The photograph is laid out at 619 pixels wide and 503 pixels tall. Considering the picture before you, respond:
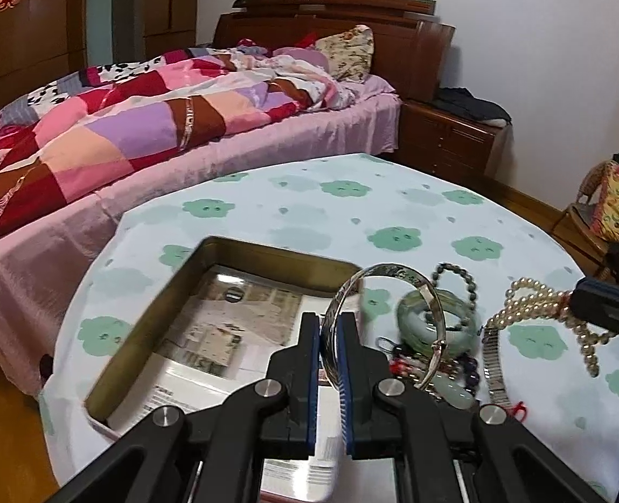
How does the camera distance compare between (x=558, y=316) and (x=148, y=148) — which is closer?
(x=558, y=316)

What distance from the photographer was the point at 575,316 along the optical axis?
13.3 cm

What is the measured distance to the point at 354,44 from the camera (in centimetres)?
157.7

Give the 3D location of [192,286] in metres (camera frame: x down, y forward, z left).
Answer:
(0.033, 0.288, 0.106)

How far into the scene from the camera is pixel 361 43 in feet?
5.156

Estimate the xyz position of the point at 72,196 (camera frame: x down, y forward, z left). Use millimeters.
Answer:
(-125, 654, 582)

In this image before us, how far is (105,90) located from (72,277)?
26.70 inches

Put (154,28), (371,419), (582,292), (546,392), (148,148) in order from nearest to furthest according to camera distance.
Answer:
(371,419) → (582,292) → (546,392) → (148,148) → (154,28)

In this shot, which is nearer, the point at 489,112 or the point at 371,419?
the point at 371,419

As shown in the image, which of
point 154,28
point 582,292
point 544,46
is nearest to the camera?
point 582,292

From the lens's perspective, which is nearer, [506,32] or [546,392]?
[546,392]

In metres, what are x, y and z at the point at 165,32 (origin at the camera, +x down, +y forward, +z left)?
(-2.176, 2.566, 1.483)

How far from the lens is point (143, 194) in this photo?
77.0cm

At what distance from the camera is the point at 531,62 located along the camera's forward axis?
1.261 meters

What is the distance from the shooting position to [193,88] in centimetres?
106.6

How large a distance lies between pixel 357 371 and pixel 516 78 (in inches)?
77.05

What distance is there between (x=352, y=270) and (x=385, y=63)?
5.739 feet

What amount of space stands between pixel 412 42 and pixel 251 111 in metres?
1.063

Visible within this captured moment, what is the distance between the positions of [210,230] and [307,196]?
141 millimetres

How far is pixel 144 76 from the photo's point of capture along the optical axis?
100.8 cm

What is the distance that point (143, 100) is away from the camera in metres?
0.928

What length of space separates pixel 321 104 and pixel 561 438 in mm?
1371

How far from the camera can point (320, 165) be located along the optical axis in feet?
1.664
